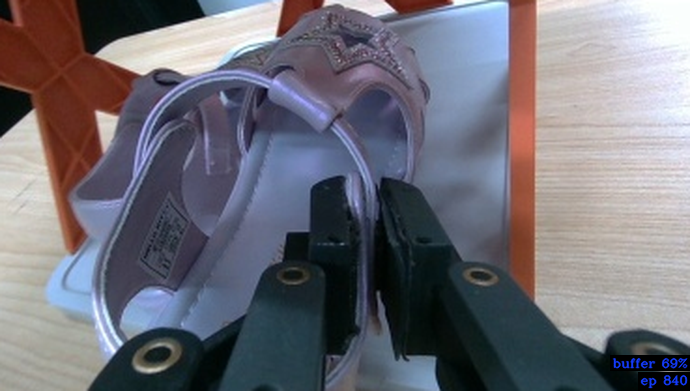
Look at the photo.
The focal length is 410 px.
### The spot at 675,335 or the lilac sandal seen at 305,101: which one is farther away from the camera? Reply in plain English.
the spot at 675,335

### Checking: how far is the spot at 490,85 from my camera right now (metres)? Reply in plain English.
I'd say 0.216 m.

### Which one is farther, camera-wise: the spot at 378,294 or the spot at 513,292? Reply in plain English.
The spot at 378,294, I'd say.

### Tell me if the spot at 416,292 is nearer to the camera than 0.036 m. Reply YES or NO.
NO

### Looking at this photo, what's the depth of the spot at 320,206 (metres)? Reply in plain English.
Its depth is about 0.091 m.

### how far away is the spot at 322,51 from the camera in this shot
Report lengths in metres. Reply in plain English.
I'd estimate 0.122 m.

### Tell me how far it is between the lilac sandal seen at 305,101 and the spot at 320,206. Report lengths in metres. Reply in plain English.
The distance is about 0.026 m.

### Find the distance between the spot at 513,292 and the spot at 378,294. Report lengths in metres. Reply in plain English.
~0.035 m

